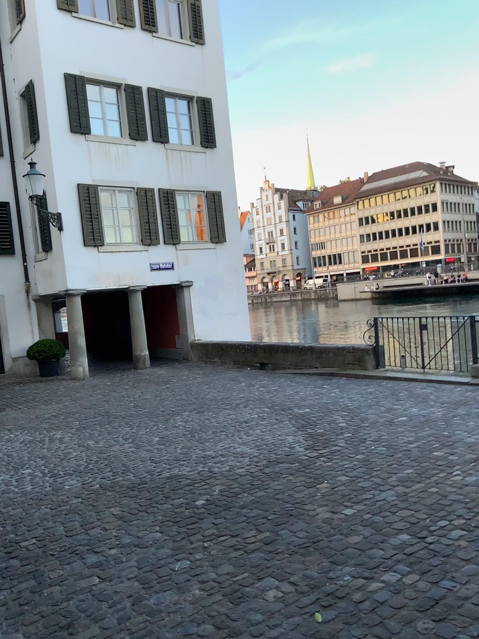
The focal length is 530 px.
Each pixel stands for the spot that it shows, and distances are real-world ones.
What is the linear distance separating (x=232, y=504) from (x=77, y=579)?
127 cm

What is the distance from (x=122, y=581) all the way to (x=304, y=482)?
1789 millimetres

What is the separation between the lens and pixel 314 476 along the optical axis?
4410 mm

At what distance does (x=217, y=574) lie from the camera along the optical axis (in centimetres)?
295

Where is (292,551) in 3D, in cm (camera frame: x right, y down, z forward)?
(32, 141, 313)

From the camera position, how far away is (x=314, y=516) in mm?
3613

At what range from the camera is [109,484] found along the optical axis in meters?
4.68

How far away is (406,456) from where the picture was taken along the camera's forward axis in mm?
4676

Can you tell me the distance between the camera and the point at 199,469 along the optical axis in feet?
15.9

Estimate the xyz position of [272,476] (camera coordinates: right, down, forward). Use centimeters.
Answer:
(28, 139, 449)

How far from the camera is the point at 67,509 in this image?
13.7ft

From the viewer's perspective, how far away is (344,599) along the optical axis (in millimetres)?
2602

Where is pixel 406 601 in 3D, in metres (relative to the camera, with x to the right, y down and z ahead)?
(0.81, 1.38, 2.54)

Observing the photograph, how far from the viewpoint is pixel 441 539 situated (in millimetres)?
3111
